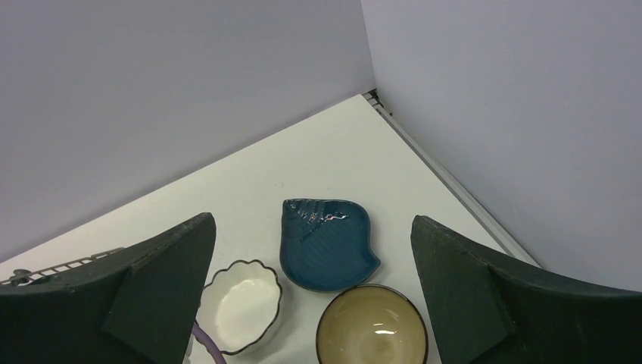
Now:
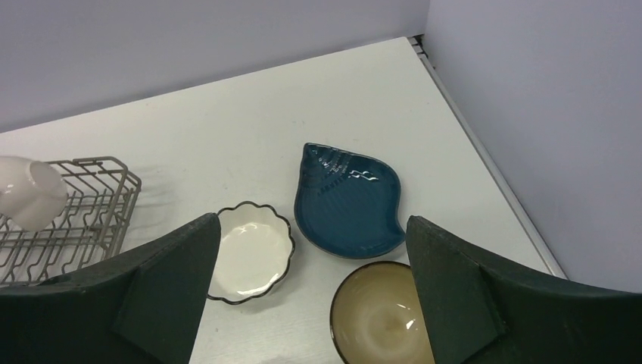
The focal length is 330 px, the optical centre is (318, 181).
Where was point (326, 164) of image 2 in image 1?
[304, 215]
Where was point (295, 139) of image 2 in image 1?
[277, 199]
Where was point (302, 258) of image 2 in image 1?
[293, 303]
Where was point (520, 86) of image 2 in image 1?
[452, 111]
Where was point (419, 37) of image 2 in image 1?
[373, 92]
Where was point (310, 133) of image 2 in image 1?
[289, 191]
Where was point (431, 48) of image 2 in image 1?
[384, 97]
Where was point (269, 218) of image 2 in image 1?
[259, 272]
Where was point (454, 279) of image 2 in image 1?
on the gripper
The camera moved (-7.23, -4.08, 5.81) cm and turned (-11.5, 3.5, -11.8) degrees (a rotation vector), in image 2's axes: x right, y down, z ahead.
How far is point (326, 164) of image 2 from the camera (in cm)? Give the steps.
In image 1: (304, 215)
Lens distortion: small
Corrected for the turn = (304, 215) rotated by (11.5, -3.5, 11.8) degrees = (284, 143)
Disparity in x = 284 - 326 = -42 px
Pixels from centre = 284 - 318 = -34 px
Depth = (focal length * move right - pixels from centre * move ahead) / disparity = (330 * (-7.23) - (-34) * 5.81) / (-42) = (-2385.9 - (-197.54)) / (-42) = -2188.36 / (-42) = 52.1 cm
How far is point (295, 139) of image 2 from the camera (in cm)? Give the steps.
In image 1: (277, 199)
Lens distortion: small
Corrected for the turn = (277, 199) rotated by (11.5, -3.5, 11.8) degrees = (260, 122)
Disparity in x = 260 - 295 = -35 px
Pixels from centre = 260 - 318 = -58 px
Depth = (focal length * move right - pixels from centre * move ahead) / disparity = (330 * (-7.23) - (-58) * 5.81) / (-35) = (-2385.9 - (-336.98)) / (-35) = -2048.92 / (-35) = 58.5 cm
